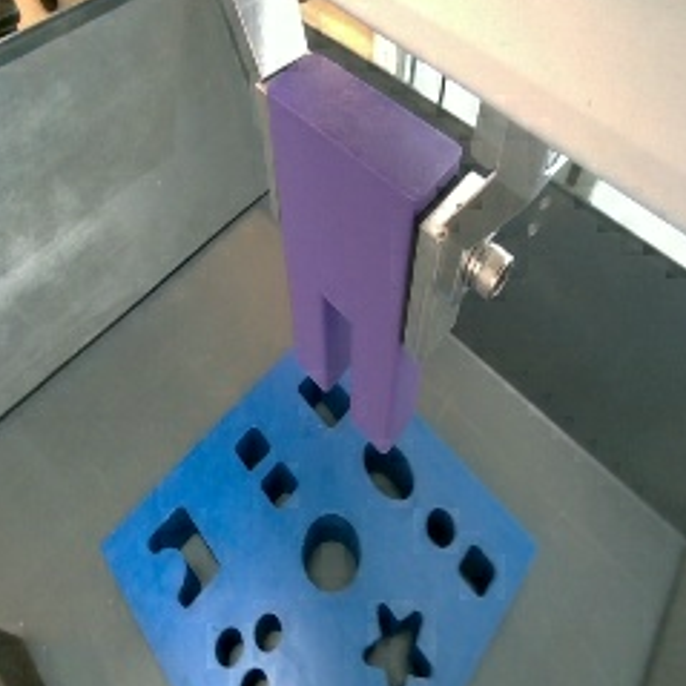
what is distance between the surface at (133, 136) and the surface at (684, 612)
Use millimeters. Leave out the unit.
602

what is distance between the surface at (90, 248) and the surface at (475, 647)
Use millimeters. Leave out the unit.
443

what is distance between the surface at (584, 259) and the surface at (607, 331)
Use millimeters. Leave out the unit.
50

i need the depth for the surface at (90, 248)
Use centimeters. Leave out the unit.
45.4

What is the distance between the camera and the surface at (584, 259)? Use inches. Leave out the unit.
14.1

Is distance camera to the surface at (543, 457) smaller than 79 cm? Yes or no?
Yes

